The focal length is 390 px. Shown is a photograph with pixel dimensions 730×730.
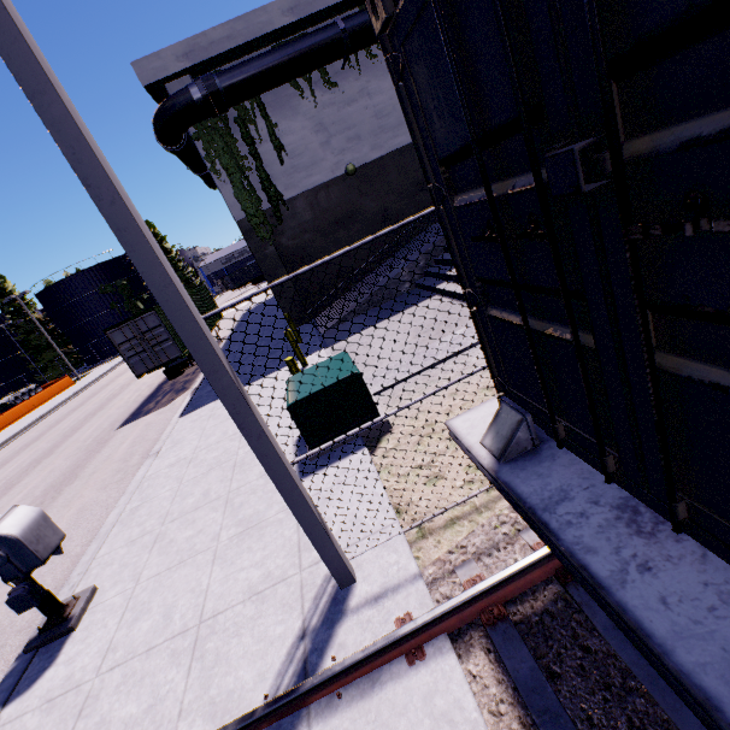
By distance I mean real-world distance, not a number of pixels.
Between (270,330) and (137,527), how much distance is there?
13.5m

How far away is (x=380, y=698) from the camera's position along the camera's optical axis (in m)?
2.89

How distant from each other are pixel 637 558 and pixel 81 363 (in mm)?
74736

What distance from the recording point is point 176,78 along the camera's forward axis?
14.0 metres

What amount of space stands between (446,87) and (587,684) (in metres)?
3.68

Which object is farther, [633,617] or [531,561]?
[531,561]

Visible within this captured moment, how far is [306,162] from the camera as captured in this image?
52.5 feet

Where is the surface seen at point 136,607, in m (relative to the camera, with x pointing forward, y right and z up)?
(4.95, -2.96, -3.16)

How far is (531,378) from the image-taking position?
7.80 ft

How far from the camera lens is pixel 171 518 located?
6.65m

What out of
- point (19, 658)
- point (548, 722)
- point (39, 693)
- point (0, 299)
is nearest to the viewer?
point (548, 722)

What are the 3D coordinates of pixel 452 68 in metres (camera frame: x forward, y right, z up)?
(1.62, 0.36, 1.23)

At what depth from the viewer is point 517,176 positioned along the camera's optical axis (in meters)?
1.69

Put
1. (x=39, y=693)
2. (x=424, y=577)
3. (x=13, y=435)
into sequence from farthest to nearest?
(x=13, y=435) > (x=39, y=693) > (x=424, y=577)

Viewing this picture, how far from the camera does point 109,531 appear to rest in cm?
712

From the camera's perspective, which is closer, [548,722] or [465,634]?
[548,722]

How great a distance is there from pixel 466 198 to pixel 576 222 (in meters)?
0.86

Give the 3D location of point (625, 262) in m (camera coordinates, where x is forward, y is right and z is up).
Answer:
(1.30, 0.87, 0.34)

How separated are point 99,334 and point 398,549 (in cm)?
6644

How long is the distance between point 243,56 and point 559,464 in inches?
715

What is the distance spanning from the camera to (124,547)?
21.1ft

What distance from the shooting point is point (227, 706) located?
10.9 feet

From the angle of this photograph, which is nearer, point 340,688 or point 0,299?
point 340,688
